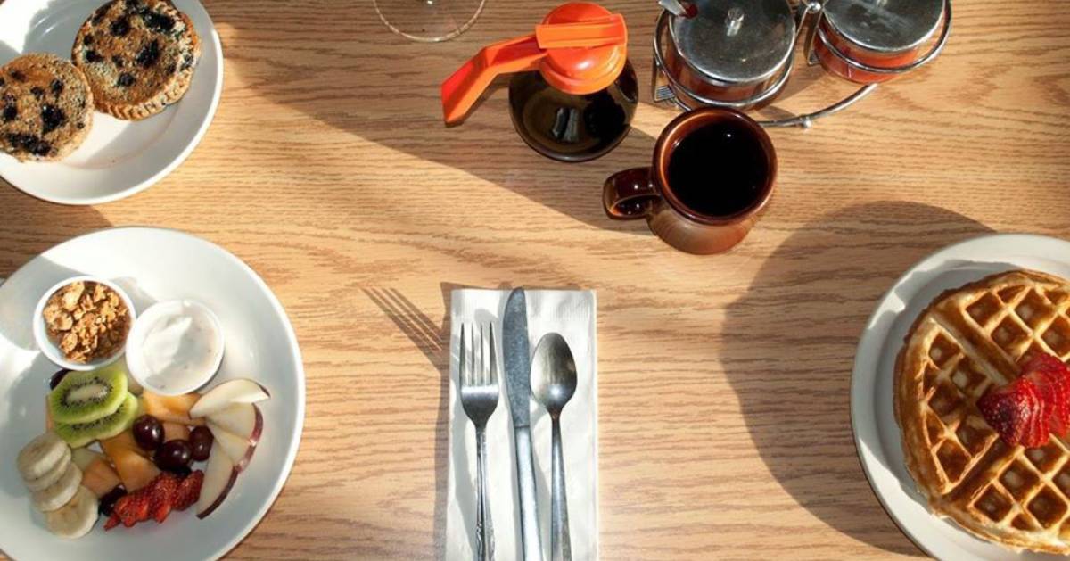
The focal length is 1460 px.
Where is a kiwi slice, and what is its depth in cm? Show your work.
Pixel: (100, 425)
Edge pixels: (63, 439), (139, 408)
Span in pixels = sqrt((139 - 63)^2 + (439 - 408)^2) = 82 px
Physical span ≈ 5.6 cm
Depth = focal length * physical span / span in pixels = 1460 * 5.6 / 82 = 99.7 cm
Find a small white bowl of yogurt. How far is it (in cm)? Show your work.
Pixel: (175, 347)
Edge pixels: (134, 378), (216, 317)
Span in pixels = sqrt((216 - 134)^2 + (378 - 317)^2) = 102 px
Physical span ≈ 7.2 cm
Depth = focal length * physical span / span in pixels = 1460 * 7.2 / 102 = 103.1 cm
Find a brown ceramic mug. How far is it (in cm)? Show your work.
Pixel: (699, 182)
Edge pixels: (615, 218), (771, 144)
Span in pixels = sqrt((771 - 615)^2 + (218 - 144)^2) = 173 px
Physical span ≈ 11.5 cm
Depth = focal length * physical span / span in pixels = 1460 * 11.5 / 173 = 97.1 cm
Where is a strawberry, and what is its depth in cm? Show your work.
Pixel: (1011, 411)
Edge pixels: (1005, 385), (1018, 443)
Span in pixels = sqrt((1018 - 1005)^2 + (443 - 385)^2) = 59 px
Physical span ≈ 3.9 cm
Depth = focal length * physical span / span in pixels = 1460 * 3.9 / 59 = 96.5 cm
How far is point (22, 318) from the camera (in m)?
1.025
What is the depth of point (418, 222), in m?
1.066
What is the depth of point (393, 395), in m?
1.036
